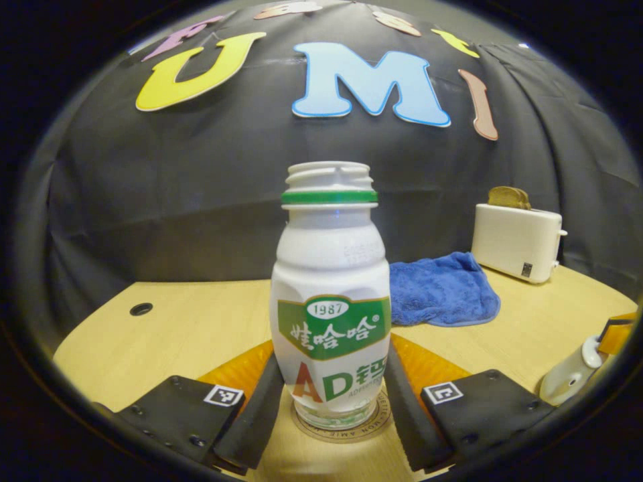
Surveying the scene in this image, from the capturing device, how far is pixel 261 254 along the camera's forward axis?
1.405 feet

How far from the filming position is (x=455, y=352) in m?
0.187

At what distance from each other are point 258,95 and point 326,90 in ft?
0.469

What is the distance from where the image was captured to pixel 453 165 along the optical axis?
0.425 meters

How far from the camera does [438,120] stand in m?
0.390

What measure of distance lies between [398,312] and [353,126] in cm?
39.9

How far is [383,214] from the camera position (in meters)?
0.438

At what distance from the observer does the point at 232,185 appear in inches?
14.91

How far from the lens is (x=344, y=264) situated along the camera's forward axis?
7.6cm

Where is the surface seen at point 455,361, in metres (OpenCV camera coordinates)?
(0.152, 0.157, 0.171)

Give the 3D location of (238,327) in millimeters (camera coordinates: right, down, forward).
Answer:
(-125, 145, 276)

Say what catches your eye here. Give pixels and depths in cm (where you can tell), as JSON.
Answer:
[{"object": "table", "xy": [180, 329], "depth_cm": 25.6}, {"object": "coaster", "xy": [344, 435]}, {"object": "bottle", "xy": [331, 294], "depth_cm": 7.4}]

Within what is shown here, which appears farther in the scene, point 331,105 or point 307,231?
point 331,105

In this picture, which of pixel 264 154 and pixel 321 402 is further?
pixel 264 154

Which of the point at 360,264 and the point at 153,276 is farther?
the point at 153,276

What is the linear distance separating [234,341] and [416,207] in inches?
18.24

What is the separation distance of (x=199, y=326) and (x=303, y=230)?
0.304 m

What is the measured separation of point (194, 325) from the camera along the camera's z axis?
0.894 ft
